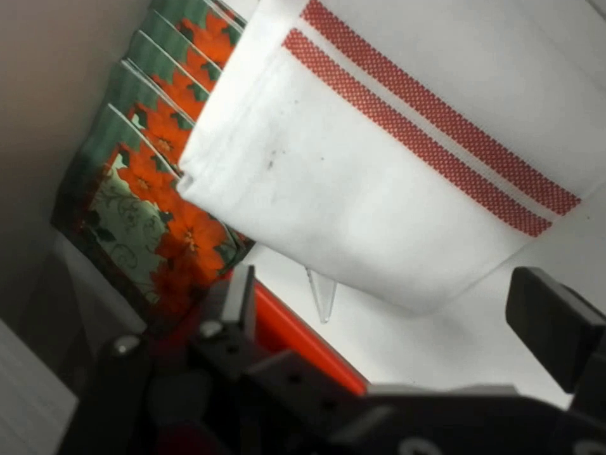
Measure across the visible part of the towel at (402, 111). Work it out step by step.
Real size: about 15.6 cm
Endpoints: (245, 29), (578, 204)
Size in pixels = sqrt((578 - 245)^2 + (204 - 29)^2) = 376 px
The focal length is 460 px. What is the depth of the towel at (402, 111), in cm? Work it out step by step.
Distance from the camera = focal length * real size / size in pixels = 460 * 15.6 / 376 = 19.1 cm
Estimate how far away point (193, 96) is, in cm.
25.3
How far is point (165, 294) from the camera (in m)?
0.31
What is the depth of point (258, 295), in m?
0.28
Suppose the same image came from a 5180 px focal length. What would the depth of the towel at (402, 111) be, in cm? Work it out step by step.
Distance from the camera = focal length * real size / size in pixels = 5180 * 15.6 / 376 = 214.9 cm
